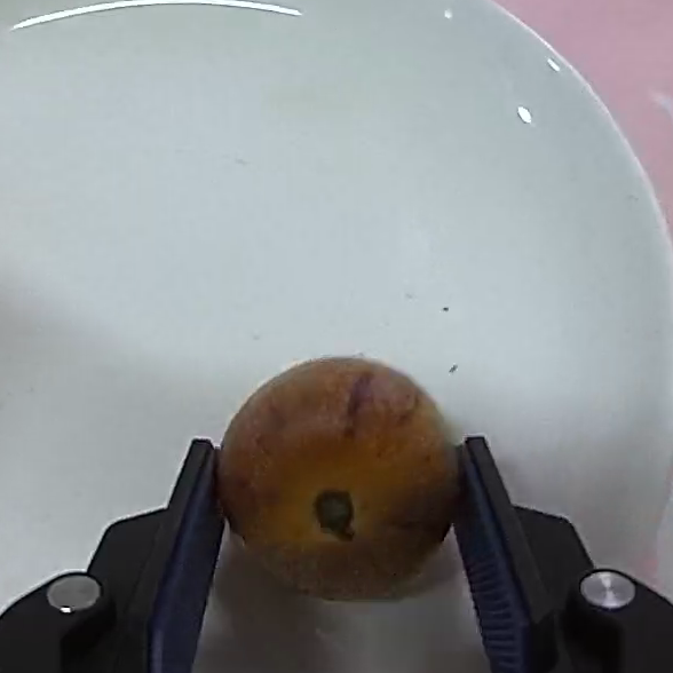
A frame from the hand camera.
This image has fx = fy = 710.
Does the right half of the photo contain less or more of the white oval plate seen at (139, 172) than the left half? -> less
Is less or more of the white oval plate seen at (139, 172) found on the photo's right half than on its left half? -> less
